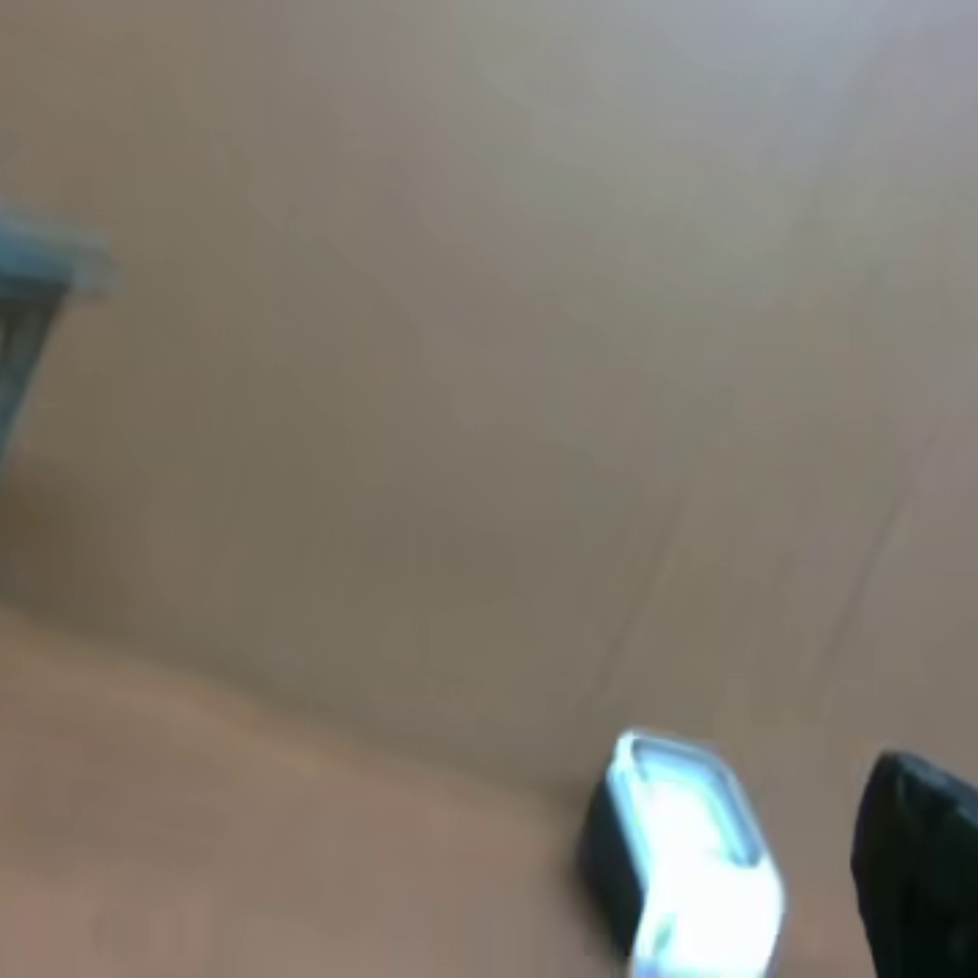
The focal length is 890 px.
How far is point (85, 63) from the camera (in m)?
0.589
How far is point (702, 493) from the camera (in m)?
0.610
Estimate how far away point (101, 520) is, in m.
0.645
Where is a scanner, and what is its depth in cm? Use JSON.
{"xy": [694, 857], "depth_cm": 50.6}
